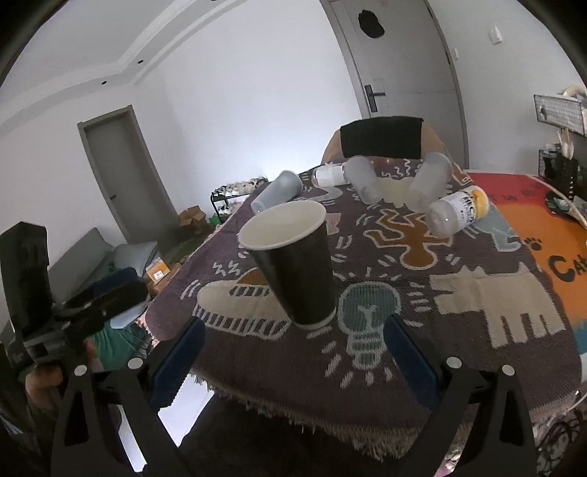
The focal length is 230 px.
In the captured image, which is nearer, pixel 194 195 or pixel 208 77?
pixel 208 77

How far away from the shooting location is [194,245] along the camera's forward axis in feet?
8.44

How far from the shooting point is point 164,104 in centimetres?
188.6

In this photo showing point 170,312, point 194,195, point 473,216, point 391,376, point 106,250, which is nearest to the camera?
point 391,376

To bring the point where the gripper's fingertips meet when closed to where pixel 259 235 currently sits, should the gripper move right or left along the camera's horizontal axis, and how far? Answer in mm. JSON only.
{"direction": "left", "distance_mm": 34}

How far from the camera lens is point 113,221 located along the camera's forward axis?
1853mm

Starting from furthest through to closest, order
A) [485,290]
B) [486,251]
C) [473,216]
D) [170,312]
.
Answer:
[170,312] → [473,216] → [486,251] → [485,290]

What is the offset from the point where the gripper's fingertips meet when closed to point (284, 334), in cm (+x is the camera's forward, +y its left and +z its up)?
(14.0, 1.2, -6.7)

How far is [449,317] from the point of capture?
0.20 meters

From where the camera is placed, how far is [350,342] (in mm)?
231

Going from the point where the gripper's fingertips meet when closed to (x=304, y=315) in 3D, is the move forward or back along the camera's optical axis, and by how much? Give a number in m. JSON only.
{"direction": "forward", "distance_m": 0.116}

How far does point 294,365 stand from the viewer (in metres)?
0.23

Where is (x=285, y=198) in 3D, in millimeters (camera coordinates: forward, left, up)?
(631, 21, 151)

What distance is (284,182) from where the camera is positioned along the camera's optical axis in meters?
0.63

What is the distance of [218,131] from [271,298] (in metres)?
2.24

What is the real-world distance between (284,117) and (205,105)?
883mm

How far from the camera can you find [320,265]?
0.693 ft

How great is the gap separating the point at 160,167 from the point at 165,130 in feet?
1.83

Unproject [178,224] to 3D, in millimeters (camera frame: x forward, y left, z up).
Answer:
(2796, 1575, 367)

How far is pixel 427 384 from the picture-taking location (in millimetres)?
61

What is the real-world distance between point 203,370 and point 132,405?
255 mm

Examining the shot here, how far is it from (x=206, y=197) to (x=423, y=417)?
2.83 metres

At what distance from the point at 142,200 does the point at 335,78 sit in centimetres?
246.6

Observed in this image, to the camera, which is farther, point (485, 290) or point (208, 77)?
point (208, 77)

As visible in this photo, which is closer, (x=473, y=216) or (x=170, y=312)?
(x=473, y=216)

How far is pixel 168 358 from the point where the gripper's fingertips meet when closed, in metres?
0.08

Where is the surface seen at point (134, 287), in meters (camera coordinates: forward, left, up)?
(0.131, 0.114, -0.025)
